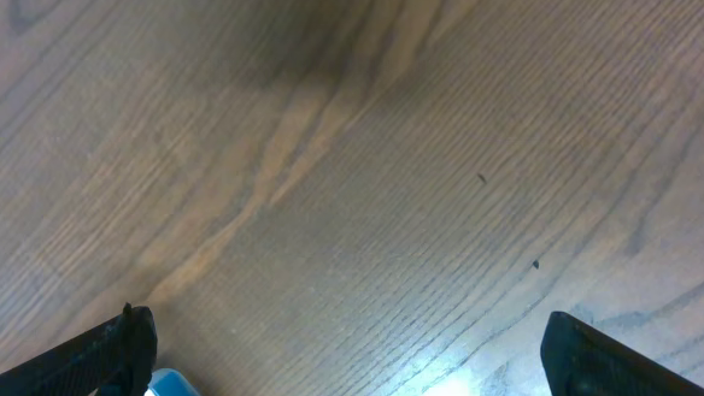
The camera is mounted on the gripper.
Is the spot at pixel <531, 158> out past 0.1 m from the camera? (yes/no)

yes

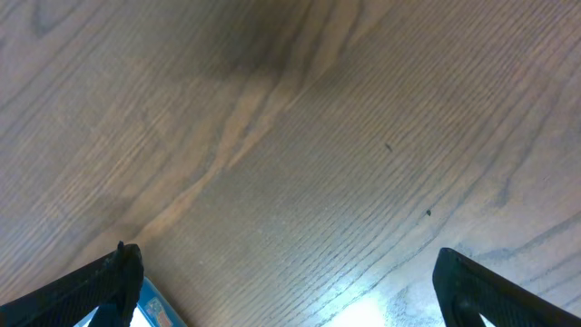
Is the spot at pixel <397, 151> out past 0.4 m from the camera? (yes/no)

no

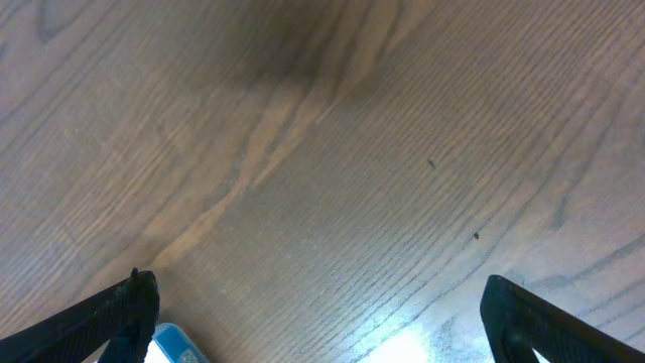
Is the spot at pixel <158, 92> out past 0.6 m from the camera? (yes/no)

no

